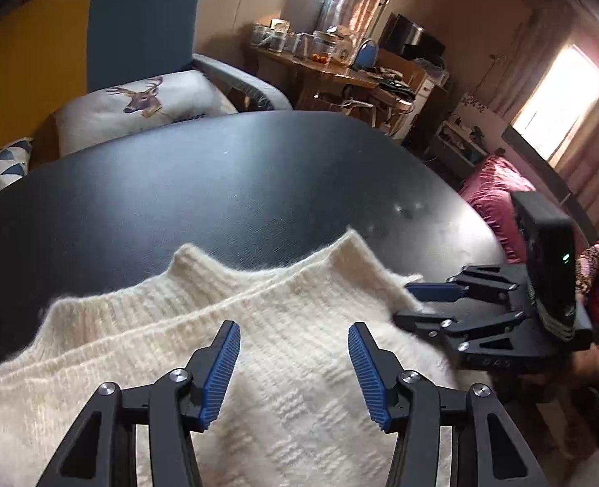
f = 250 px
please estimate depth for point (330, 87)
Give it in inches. around 46.7 inches
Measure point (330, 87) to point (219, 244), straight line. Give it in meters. around 1.312 meters
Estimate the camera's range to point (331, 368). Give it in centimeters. around 14.2 centimeters
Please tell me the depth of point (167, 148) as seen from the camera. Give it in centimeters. around 28.9 centimeters
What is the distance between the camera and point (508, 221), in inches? around 26.0 inches
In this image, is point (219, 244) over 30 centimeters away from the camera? no
